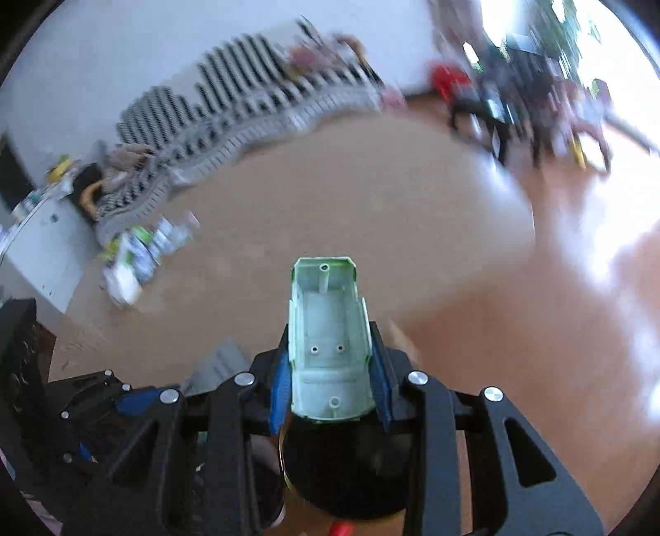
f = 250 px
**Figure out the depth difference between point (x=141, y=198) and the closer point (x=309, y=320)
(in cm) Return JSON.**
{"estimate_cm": 81.8}

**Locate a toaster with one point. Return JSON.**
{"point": null}

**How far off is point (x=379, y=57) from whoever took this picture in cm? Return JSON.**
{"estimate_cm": 143.6}

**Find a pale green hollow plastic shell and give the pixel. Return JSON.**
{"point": [326, 334]}

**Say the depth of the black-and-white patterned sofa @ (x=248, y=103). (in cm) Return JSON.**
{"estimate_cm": 98.3}

